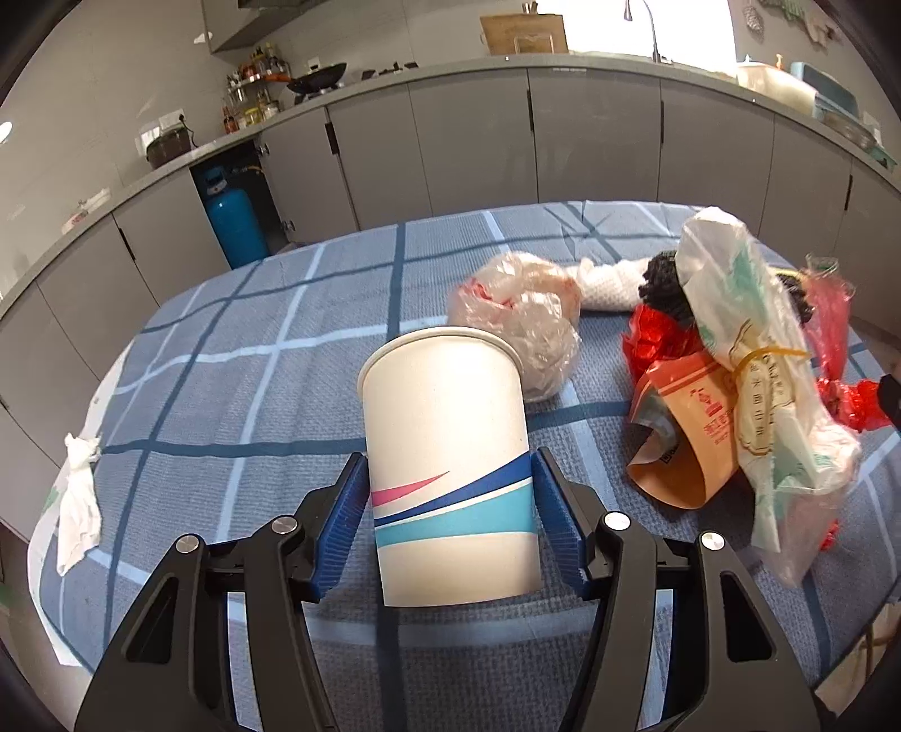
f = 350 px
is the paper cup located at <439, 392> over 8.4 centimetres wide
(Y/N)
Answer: N
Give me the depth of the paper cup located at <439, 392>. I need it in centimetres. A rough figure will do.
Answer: It's about 11 centimetres away.
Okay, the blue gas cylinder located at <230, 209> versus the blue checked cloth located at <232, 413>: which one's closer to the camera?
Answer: The closer one is the blue checked cloth.
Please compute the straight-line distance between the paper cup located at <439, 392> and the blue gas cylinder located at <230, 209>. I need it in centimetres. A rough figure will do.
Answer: I get 177 centimetres.
